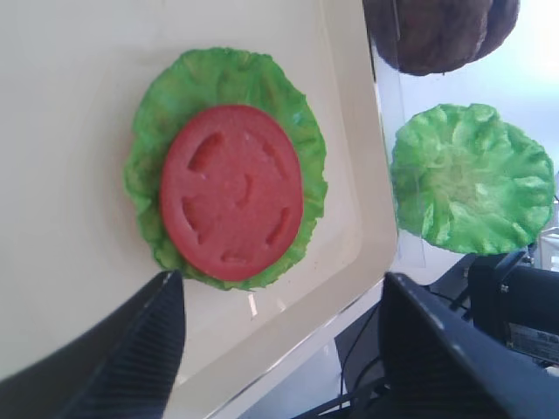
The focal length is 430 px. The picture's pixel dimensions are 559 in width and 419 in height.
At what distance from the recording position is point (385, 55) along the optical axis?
0.288 metres

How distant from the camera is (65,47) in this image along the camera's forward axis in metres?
0.179

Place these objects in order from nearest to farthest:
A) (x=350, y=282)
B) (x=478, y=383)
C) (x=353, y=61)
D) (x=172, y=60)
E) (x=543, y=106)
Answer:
(x=478, y=383), (x=172, y=60), (x=353, y=61), (x=350, y=282), (x=543, y=106)

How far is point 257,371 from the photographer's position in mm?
239

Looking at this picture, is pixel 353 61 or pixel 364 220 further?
pixel 364 220

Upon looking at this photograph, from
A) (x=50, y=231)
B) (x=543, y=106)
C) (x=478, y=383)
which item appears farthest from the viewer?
(x=543, y=106)

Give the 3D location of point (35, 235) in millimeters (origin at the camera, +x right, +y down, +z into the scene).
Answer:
(-102, 19, 180)

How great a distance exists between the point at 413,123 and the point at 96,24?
0.738ft

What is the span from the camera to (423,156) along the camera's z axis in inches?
12.77

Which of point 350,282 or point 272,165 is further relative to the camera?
point 350,282

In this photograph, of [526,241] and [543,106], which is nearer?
[526,241]

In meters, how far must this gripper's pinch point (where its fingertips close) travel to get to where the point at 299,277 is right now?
0.161

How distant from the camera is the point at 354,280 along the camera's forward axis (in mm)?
298

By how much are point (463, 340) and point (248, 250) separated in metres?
0.136

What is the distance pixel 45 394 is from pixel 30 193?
136 mm

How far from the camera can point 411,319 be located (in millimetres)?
96

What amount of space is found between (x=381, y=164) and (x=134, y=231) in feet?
0.552

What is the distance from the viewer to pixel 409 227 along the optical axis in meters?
0.336

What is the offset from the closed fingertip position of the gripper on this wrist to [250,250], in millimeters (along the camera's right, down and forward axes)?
(-16, 1, 88)

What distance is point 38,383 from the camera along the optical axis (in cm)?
6.6

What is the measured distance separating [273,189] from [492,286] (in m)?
0.356

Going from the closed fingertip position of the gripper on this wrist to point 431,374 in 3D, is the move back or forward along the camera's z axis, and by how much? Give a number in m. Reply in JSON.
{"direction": "back", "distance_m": 0.036}

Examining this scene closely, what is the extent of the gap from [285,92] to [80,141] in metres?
0.104

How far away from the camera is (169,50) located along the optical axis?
0.207 meters

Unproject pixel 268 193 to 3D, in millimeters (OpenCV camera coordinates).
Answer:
(-6, 1, 213)

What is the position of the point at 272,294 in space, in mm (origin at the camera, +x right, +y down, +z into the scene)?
(-5, 65, 266)

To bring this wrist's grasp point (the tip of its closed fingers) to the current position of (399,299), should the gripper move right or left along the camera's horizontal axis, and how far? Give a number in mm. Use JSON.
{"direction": "right", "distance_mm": 27}
